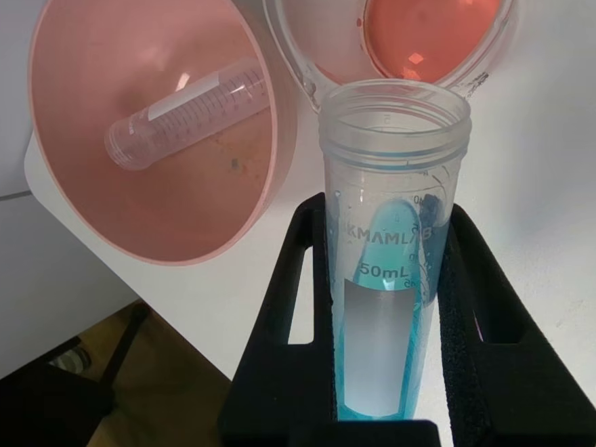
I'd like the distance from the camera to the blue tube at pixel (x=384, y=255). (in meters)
Approximately 0.102m.

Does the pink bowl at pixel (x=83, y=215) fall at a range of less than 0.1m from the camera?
No.

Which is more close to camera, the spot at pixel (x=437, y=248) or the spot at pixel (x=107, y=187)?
The spot at pixel (x=437, y=248), it seems.

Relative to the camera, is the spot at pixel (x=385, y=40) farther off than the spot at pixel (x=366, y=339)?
Yes.

